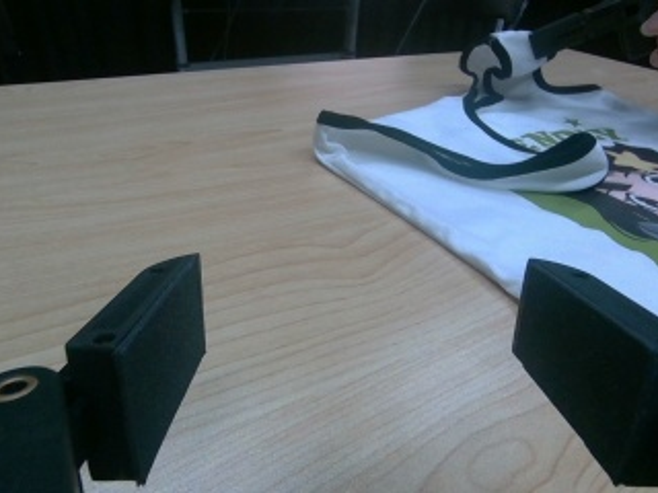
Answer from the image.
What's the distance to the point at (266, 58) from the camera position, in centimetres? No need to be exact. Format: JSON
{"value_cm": 192}
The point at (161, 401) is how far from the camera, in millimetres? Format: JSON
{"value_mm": 77}
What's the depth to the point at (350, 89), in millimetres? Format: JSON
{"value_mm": 459}
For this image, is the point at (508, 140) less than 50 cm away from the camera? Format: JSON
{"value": true}
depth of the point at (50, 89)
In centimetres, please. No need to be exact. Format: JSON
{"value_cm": 41}
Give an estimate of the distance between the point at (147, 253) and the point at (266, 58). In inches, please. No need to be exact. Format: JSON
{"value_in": 75}
